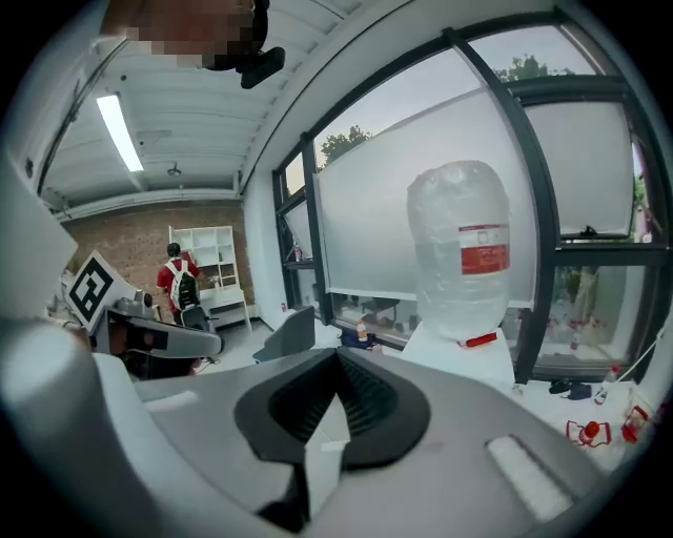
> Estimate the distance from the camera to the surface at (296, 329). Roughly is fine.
~98 centimeters
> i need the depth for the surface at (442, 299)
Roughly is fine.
~33 centimeters
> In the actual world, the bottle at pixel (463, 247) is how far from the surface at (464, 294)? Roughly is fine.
~10 centimeters
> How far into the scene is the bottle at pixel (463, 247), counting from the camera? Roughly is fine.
~27 centimeters
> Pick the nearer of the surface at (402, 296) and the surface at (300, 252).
the surface at (402, 296)
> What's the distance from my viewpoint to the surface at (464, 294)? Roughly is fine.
~29 centimeters
